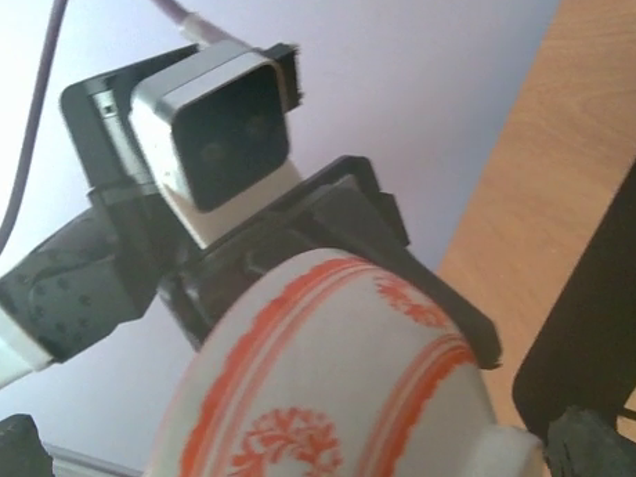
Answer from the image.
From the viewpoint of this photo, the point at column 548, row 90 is 481 millimeters away.
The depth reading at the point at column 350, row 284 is 124 millimeters.
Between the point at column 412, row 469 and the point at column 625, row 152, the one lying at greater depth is the point at column 625, row 152.
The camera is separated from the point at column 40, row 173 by 590 millimeters.
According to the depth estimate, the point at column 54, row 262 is 269 millimeters from the camera.
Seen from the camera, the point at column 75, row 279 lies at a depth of 265 millimeters.
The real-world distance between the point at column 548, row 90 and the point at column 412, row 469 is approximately 454 millimeters.
